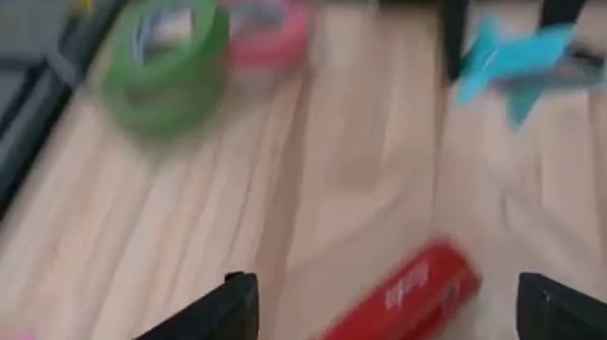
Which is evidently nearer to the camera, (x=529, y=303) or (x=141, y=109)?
(x=529, y=303)

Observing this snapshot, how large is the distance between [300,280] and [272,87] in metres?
0.224

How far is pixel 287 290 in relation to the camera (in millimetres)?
426

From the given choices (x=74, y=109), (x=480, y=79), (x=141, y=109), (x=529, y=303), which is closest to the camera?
(x=529, y=303)

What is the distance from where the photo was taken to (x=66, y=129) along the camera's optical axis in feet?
1.912

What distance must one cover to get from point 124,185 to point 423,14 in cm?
36.1

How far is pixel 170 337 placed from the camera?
0.076 metres

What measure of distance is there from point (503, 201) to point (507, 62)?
29.7 cm

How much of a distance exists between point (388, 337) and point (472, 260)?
11.9 centimetres

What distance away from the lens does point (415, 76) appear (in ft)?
1.793

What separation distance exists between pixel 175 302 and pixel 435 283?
21.2cm

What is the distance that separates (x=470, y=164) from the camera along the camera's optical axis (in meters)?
0.470

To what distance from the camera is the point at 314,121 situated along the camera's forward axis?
20.93 inches

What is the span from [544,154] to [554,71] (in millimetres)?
337

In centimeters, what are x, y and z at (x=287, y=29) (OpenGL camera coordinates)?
(-1.5, 14.1, -56.1)

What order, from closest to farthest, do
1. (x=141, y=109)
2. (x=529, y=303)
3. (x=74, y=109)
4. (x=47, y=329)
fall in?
1. (x=529, y=303)
2. (x=47, y=329)
3. (x=141, y=109)
4. (x=74, y=109)

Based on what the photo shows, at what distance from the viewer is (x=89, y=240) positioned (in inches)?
19.27

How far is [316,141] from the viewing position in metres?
0.516

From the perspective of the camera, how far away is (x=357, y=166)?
490 millimetres

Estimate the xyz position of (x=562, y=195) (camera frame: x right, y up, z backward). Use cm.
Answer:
(21.6, -2.1, -43.6)

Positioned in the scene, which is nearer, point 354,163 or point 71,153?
point 354,163

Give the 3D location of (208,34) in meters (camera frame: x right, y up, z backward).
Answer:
(-0.086, 0.124, -0.517)
